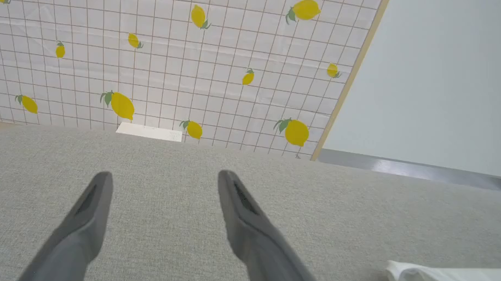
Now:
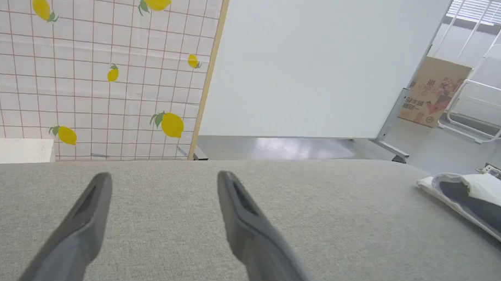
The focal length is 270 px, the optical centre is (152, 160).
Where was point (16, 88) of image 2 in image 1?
[162, 84]
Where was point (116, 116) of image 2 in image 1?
[242, 118]
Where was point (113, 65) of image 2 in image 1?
[250, 70]
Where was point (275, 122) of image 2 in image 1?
[414, 145]
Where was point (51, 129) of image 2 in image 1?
[182, 122]
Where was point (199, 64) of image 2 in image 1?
[338, 74]
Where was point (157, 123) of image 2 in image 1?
[281, 129]
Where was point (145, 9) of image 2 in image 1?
[292, 18]
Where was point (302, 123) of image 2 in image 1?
[449, 152]
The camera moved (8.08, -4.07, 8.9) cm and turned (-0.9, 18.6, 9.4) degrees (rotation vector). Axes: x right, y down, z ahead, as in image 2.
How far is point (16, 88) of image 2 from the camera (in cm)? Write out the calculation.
Match in image 1: (162, 84)
Lens distortion: small
Corrected for the turn = (162, 84) rotated by (0.9, -18.6, -9.4) degrees = (58, 82)
Parallax in x = 58 - 16 = 42 px
Pixels from centre = 58 - 152 = -94 px
Depth = (focal length * move right - pixels from centre * move ahead) / parallax = (270 * 8.08 - (-94) * 8.9) / 42 = (2181.6 - (-836.6)) / 42 = 3018.2 / 42 = 71.9 cm
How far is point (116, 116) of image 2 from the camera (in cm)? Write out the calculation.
Match in image 1: (242, 118)
Lens distortion: small
Corrected for the turn = (242, 118) rotated by (0.9, -18.6, -9.4) degrees = (144, 109)
Parallax in x = 144 - 116 = 28 px
Pixels from centre = 144 - 152 = -8 px
Depth = (focal length * move right - pixels from centre * move ahead) / parallax = (270 * 8.08 - (-8) * 8.9) / 28 = (2181.6 - (-71.2)) / 28 = 2252.8 / 28 = 80.5 cm
